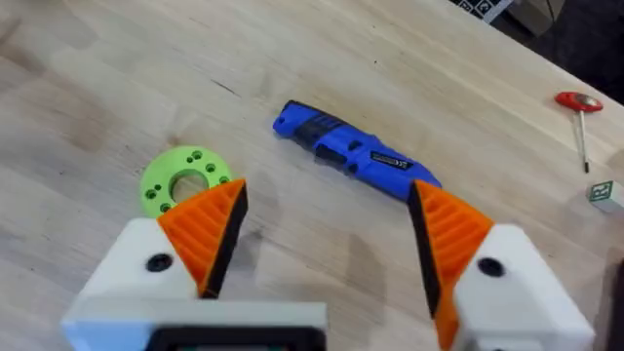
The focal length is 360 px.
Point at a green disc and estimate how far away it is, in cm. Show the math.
Position in the image: (182, 161)
Endpoints: (139, 195), (218, 155)
Apparent span = sqrt((218 - 139)^2 + (195 - 155)^2) = 89 px
Actual span: about 8.3 cm
Depth = focal length * actual span / apparent span = 360 * 8.3 / 89 = 33.6 cm
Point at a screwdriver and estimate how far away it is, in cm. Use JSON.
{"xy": [577, 101], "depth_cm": 54.0}
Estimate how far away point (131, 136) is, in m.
0.372
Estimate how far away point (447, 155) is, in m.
0.466
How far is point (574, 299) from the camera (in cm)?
45.2
